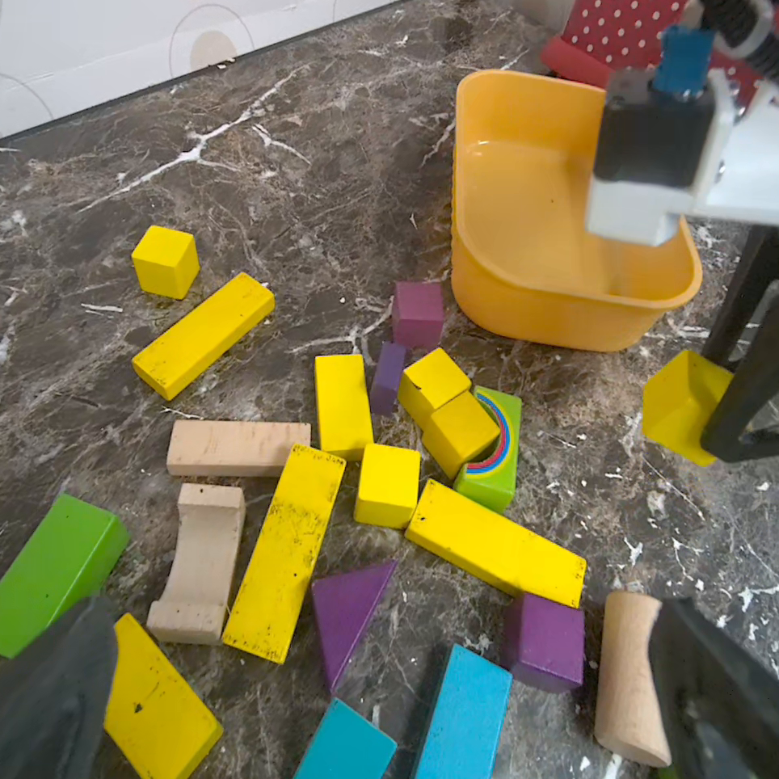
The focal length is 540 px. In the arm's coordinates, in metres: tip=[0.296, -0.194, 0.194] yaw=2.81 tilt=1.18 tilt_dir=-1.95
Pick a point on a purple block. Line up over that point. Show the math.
Purple block: at (543, 629)
Going straight down, the gripper lands at: (340, 725)
Offset right in the picture ≈ 0.090 m
Offset up in the picture ≈ 0.035 m
Picture right, in the arm's axes = (cos(yaw), sin(yaw)) = (cos(2.81), sin(2.81)) = (-0.946, 0.326)
Picture up, in the arm's axes = (-sin(yaw), cos(yaw)) = (-0.326, -0.946)
Move = offset right * picture right + offset up * picture up = 0.090 * (-0.946, 0.326) + 0.035 * (-0.326, -0.946) = (-0.097, -0.004) m
New position = tip + move = (0.296, -0.194) + (-0.097, -0.004) = (0.199, -0.198) m
Distance to move = sqrt((-0.097)^2 + (-0.004)^2) = 0.097 m
Lined up already (within 0.02 m)? 0.097 >= 0.02, so no
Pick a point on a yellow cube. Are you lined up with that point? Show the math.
Yellow cube: at (166, 259)
Going straight down, the gripper lands at: (340, 725)
Offset right in the picture ≈ -0.122 m
Offset up in the picture ≈ 0.229 m
Picture right, in the arm's axes = (cos(yaw), sin(yaw)) = (cos(2.81), sin(2.81)) = (-0.946, 0.326)
Picture up, in the arm's axes = (-sin(yaw), cos(yaw)) = (-0.326, -0.946)
Move = offset right * picture right + offset up * picture up = -0.122 * (-0.946, 0.326) + 0.229 * (-0.326, -0.946) = (0.041, -0.256) m
New position = tip + move = (0.296, -0.194) + (0.041, -0.256) = (0.337, -0.450) m
Distance to move = sqrt(0.041^2 + (-0.256)^2) = 0.259 m
Lined up (within 0.02 m)? 0.259 >= 0.02, so no
